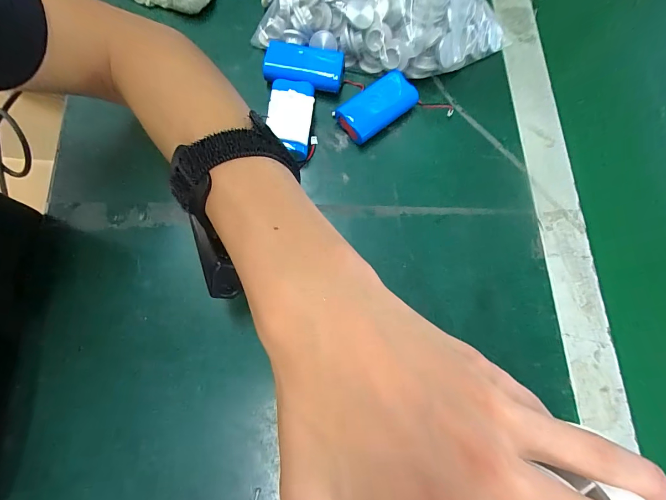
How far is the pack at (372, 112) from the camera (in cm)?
28.9
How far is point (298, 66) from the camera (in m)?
0.287
